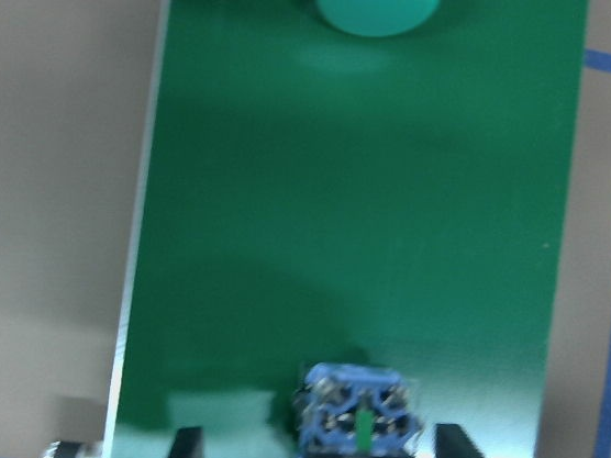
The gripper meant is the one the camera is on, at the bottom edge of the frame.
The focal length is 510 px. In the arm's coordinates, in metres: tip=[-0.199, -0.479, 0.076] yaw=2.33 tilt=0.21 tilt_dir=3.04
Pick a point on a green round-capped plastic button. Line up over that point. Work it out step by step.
Green round-capped plastic button: at (357, 17)
Where the gripper would land: (316, 448)
Gap right in the image ≈ 0.020 m
Gap up in the image ≈ 0.143 m
Image right, in the arm's axes = (cos(yaw), sin(yaw)) = (cos(2.33), sin(2.33)) = (-0.688, 0.725)
Image up, in the arm's axes = (-sin(yaw), cos(yaw)) = (-0.725, -0.688)
Move = gap right × image right + gap up × image up = 0.020 × (-0.688, 0.725) + 0.143 × (-0.725, -0.688) = (-0.117, -0.084) m
Target = tip + move = (-0.199, -0.479) + (-0.117, -0.084) = (-0.316, -0.563) m
Length of the move = √((-0.117)² + (-0.084)²) = 0.144 m
Lined up before the move (within 0.02 m)? 0.144 ≥ 0.02, so no
